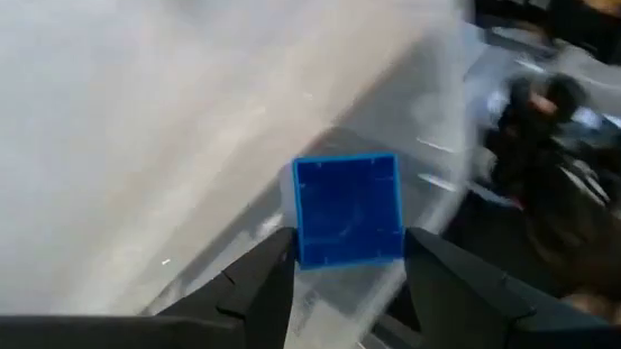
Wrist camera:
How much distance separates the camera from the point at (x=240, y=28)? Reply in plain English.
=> The estimated depth of the point at (x=240, y=28) from the camera is 9.4 inches.
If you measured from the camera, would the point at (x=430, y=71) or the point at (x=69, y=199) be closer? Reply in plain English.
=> In the comparison between the point at (x=430, y=71) and the point at (x=69, y=199), the closer to the camera is the point at (x=69, y=199).
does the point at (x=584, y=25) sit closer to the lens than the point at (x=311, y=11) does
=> No
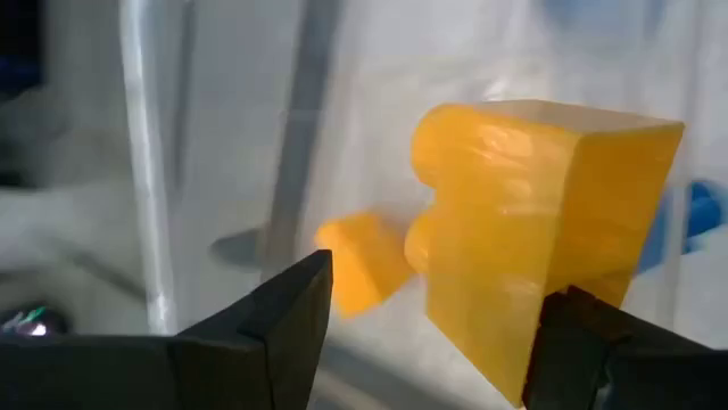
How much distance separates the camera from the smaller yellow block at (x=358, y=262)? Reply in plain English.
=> The estimated depth of the smaller yellow block at (x=358, y=262) from the camera is 9.1 inches.
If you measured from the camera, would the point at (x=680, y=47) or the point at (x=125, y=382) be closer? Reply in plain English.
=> In the comparison between the point at (x=680, y=47) and the point at (x=125, y=382), the closer to the camera is the point at (x=125, y=382).
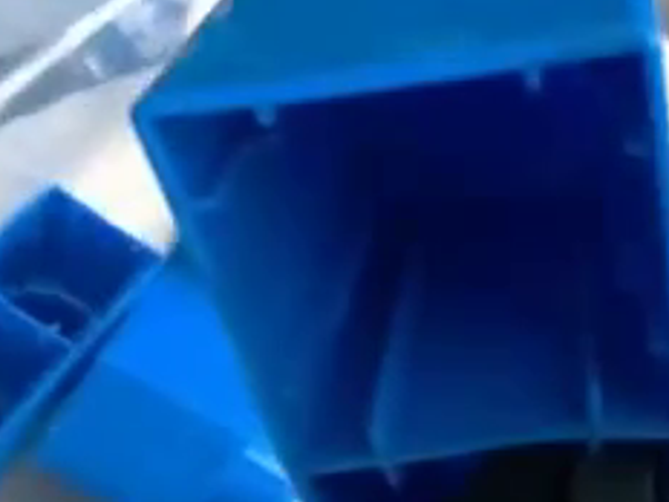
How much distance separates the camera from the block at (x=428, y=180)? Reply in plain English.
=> The estimated depth of the block at (x=428, y=180) from the camera is 4.6 inches.
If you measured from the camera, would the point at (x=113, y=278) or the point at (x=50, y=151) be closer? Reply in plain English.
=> In the comparison between the point at (x=113, y=278) and the point at (x=50, y=151), the closer to the camera is the point at (x=113, y=278).
